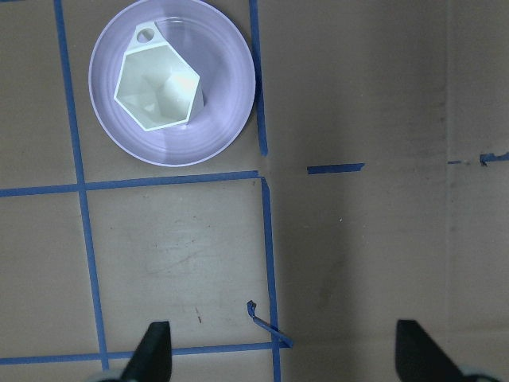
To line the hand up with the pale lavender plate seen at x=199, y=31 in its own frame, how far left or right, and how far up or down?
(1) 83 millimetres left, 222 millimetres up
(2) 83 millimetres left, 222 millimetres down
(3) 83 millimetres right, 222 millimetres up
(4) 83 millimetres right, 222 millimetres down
(1)
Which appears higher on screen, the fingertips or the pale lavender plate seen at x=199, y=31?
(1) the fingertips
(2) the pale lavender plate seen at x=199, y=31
(2)
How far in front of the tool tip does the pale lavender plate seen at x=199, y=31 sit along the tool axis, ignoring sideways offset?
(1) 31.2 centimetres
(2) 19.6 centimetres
(1)
